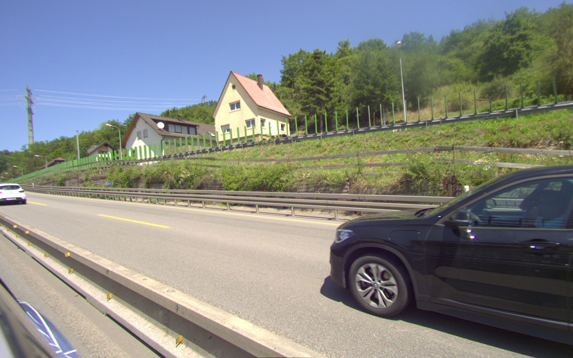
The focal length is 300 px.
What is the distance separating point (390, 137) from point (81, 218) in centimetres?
1543

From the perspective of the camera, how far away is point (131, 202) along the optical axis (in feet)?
69.5

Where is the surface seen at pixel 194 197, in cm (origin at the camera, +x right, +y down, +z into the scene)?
(-461, 99, 1570)

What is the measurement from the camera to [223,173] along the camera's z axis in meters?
17.2

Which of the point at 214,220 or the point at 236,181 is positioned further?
the point at 236,181

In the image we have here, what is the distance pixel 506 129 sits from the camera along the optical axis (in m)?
13.9

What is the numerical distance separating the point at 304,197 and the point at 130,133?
4918 cm

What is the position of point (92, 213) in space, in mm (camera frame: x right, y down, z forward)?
(-9110, 1670, 14336)

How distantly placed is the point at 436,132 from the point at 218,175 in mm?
12206

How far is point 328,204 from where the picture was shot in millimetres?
10572

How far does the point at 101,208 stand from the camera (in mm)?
17123

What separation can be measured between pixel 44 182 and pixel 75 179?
13.4 m

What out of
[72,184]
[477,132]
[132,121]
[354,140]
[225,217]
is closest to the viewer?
[225,217]

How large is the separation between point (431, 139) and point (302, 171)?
6944mm

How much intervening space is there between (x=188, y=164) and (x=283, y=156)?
252 inches

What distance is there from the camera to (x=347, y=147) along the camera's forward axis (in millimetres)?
17025

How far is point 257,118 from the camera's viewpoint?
3742cm

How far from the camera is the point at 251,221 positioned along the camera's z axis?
34.8 ft

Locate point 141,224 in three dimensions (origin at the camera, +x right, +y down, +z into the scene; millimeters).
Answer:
(-4785, 1557, 10163)

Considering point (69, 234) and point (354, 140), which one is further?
point (354, 140)

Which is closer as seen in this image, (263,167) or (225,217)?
(225,217)

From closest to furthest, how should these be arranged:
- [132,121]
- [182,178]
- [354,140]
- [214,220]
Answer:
[214,220] → [354,140] → [182,178] → [132,121]

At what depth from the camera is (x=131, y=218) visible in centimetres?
1193
